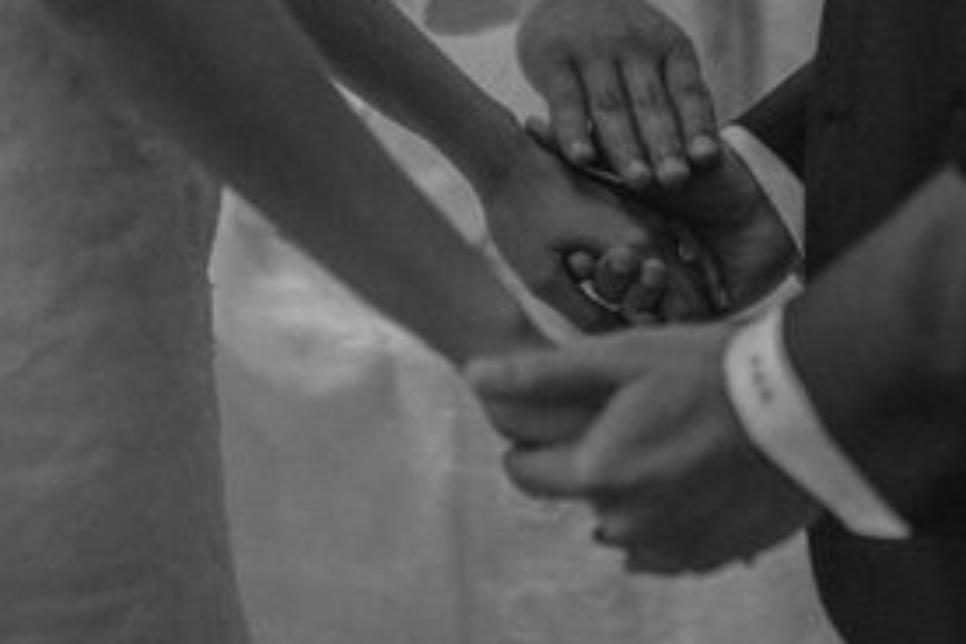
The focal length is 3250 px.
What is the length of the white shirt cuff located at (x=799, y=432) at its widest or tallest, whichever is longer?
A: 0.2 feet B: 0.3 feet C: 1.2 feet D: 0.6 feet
B
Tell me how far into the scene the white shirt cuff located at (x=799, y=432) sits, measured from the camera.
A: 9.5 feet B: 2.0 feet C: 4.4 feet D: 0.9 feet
C
